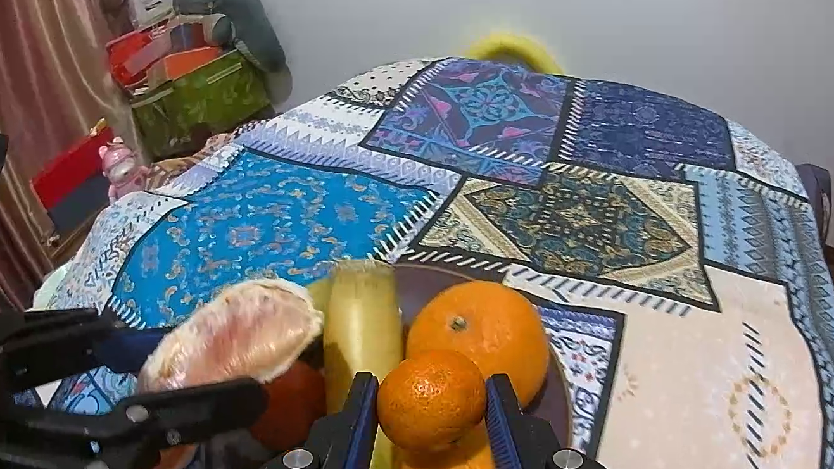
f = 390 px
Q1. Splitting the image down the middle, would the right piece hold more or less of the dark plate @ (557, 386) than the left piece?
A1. more

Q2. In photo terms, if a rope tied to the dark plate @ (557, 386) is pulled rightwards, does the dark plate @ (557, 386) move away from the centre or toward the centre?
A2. away from the centre

